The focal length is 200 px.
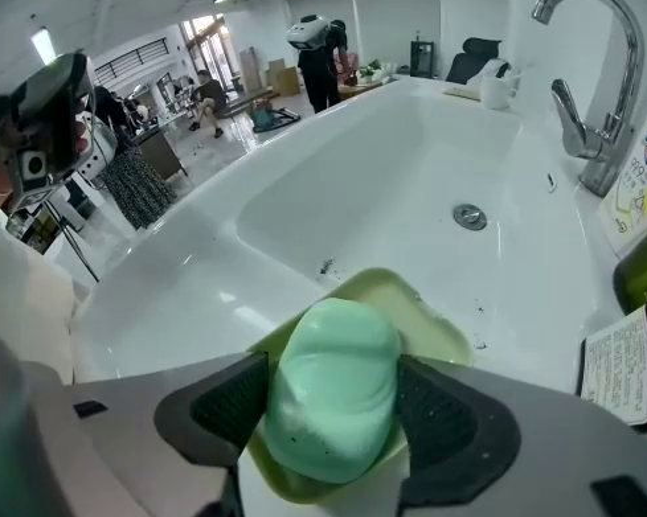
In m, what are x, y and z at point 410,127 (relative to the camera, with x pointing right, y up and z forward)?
(0.217, 0.326, 0.420)

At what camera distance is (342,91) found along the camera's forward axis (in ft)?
6.280

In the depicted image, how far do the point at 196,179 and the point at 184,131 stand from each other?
2.142m

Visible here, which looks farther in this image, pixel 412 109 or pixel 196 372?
pixel 412 109

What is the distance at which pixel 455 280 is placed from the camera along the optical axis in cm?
24.6

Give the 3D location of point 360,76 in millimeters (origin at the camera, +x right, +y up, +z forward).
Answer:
(491, 2434, 2084)

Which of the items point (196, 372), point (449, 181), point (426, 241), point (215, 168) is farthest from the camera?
point (215, 168)

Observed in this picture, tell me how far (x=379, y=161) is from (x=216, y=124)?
4.119 meters

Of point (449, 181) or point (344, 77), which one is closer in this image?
point (449, 181)

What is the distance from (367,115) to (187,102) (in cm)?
486.3

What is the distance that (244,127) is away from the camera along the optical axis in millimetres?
2953

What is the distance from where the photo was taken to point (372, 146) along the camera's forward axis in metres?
0.350

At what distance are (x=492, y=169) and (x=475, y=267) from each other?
285 mm

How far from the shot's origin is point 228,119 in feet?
11.114

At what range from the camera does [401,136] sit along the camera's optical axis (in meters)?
0.401

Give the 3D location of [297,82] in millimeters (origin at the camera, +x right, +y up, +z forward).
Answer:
(-604, 4014, 3659)

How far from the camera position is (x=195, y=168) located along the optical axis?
2420mm

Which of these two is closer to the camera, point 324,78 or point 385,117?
point 385,117

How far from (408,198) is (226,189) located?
1.020 ft

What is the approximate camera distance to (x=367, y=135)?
34.4cm

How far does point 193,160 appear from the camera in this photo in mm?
2590

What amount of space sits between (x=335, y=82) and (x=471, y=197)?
2.297m

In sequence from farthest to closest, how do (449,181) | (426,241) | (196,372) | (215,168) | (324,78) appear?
(215,168)
(324,78)
(449,181)
(426,241)
(196,372)
